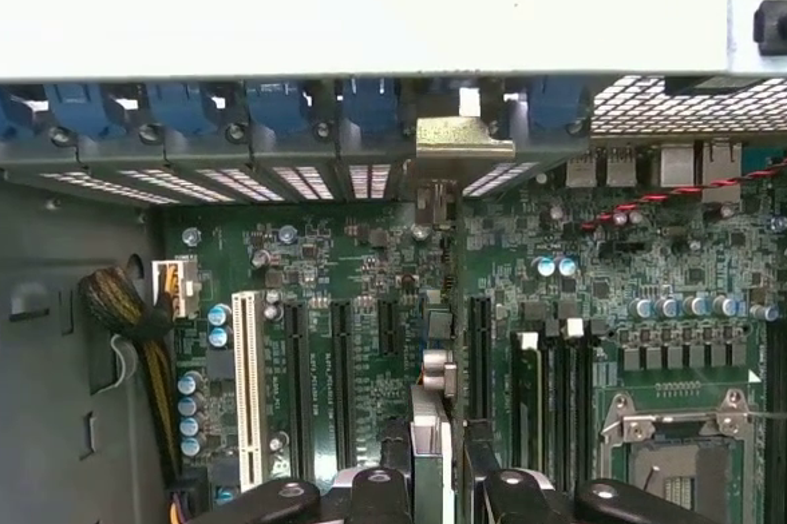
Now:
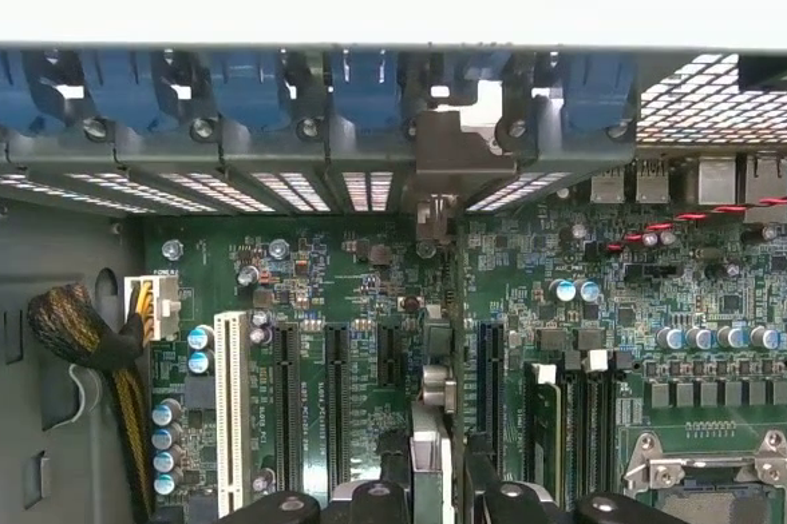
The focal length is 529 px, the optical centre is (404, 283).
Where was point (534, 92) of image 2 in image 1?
[506, 97]
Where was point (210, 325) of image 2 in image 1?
[228, 304]
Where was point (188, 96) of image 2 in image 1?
[223, 106]
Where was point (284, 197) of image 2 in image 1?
[295, 187]
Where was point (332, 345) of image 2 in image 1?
[337, 319]
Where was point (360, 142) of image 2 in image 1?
[364, 141]
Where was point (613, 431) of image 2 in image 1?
[590, 392]
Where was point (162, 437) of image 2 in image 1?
[187, 405]
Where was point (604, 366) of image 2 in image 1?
[580, 333]
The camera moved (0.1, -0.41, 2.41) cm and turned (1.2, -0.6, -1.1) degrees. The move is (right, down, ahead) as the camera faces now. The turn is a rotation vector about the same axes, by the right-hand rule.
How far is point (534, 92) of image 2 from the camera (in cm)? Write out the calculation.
Same point in image 1: (506, 97)
Lens distortion: small
Without the rotation = (506, 97) rotated by (-1.2, 0.6, 1.1) degrees = (514, 111)
Shift in x = 514 - 534 = -20 px
Pixels from centre = 514 - 404 = 110 px
Depth = (focal length * move right - pixels from centre * move ahead) / shift = (529 * 0.1 - 110 * 2.41) / (-20) = (52.9 - 265.1) / (-20) = -212.2 / (-20) = 10.6 cm
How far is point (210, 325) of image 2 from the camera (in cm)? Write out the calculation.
Same point in image 1: (228, 304)
Lens distortion: small
Without the rotation = (228, 304) rotated by (-1.2, 0.6, 1.1) degrees = (233, 312)
Shift in x = 233 - 210 = 23 px
Pixels from centre = 233 - 404 = -171 px
Depth = (focal length * move right - pixels from centre * move ahead) / shift = (529 * 0.1 - (-171) * 2.41) / 23 = (52.9 - (-412.11)) / 23 = 465.01 / 23 = 20.2 cm
